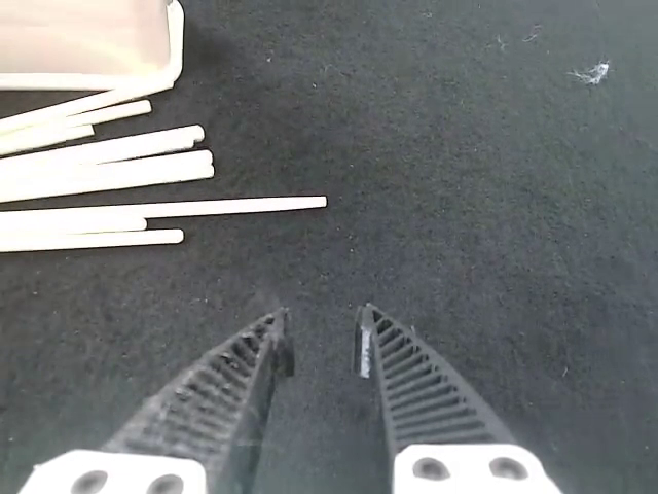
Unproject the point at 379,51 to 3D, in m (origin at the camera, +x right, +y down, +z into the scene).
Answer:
(0.030, -0.101, 0.251)

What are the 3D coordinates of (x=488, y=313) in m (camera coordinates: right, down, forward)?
(0.071, 0.031, 0.201)

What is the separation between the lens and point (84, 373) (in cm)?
17.3

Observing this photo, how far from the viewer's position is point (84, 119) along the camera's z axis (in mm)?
209

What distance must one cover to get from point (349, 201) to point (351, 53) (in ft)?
0.291

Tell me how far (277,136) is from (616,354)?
0.180 metres

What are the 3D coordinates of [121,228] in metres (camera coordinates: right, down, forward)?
(-0.082, -0.004, 0.191)

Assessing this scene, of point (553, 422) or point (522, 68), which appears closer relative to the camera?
point (553, 422)

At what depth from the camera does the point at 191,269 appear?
0.626ft

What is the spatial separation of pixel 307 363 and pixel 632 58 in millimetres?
263

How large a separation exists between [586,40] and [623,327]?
6.77 inches

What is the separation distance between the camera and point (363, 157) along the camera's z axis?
22.3 cm

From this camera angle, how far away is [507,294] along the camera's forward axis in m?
0.206

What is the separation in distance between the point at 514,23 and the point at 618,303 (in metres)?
0.168

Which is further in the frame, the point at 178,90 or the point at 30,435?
the point at 178,90

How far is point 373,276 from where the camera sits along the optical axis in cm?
20.0

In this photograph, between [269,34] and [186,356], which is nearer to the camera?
[186,356]

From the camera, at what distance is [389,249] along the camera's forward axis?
20.6cm

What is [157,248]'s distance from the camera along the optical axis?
0.193 m

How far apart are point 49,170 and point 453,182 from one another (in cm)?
18.0

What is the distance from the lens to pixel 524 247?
21.6 cm
